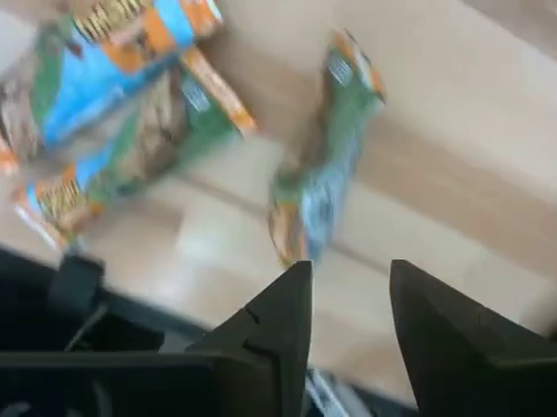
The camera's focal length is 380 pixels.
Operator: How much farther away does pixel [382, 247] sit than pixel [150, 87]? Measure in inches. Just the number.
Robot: 1.5
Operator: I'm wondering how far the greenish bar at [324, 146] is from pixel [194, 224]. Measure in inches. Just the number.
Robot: 3.6
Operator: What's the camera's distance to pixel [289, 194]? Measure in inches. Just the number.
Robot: 7.1
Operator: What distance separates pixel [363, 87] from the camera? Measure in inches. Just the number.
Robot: 5.9
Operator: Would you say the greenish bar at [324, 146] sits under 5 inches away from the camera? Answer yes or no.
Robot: no
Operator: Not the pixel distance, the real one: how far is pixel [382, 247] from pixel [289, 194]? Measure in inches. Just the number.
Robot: 2.5
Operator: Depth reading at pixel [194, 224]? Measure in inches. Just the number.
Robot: 8.5
